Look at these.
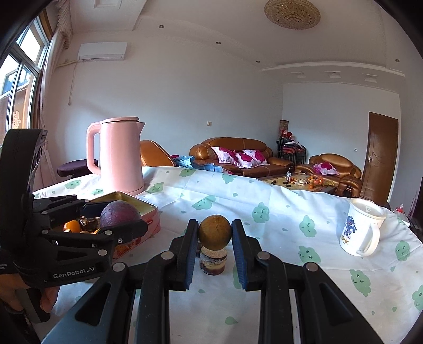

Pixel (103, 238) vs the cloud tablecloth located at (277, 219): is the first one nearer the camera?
yes
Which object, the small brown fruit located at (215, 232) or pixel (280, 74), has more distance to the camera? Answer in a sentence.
It's pixel (280, 74).
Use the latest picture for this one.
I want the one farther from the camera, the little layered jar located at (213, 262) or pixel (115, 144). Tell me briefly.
Pixel (115, 144), I'd say.
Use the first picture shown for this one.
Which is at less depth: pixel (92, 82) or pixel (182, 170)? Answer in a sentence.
Pixel (182, 170) is closer.
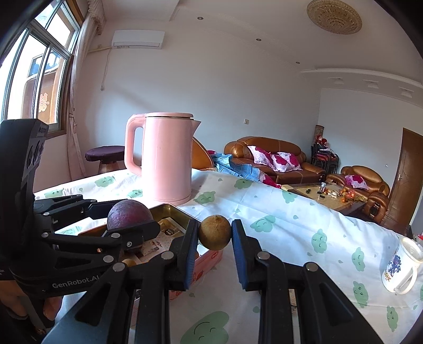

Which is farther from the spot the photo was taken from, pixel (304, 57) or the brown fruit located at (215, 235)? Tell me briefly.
Pixel (304, 57), I'd say.
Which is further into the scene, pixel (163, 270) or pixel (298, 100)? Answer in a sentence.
I think pixel (298, 100).
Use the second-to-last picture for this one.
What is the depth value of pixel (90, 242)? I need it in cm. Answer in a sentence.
Pixel (90, 242) sits about 9.3 centimetres away.
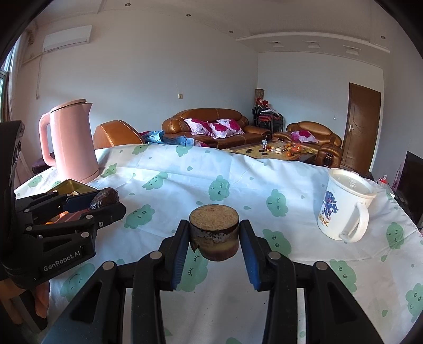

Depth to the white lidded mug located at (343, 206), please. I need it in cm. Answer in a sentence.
It's roughly 17.8 centimetres from the lens.
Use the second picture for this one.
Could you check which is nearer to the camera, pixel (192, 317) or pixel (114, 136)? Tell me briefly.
Pixel (192, 317), I think.
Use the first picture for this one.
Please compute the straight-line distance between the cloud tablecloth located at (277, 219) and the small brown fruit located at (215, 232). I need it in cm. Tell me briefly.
~29.5 centimetres
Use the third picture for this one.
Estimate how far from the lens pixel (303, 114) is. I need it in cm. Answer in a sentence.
I'd say 335.9 centimetres.
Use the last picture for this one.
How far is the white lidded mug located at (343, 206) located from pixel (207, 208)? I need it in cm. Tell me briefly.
Just about 20.3 centimetres.
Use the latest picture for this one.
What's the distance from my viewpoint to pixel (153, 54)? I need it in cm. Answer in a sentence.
It's roughly 194.5 centimetres from the lens.
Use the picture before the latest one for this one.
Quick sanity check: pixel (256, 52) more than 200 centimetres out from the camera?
yes
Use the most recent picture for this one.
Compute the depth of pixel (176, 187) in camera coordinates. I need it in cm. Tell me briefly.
Roughly 33.3 centimetres from the viewpoint.
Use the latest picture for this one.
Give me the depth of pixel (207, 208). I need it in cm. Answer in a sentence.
I'd estimate 12.5 centimetres.
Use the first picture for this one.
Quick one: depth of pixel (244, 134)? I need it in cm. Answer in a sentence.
It's roughly 353.5 centimetres from the lens.
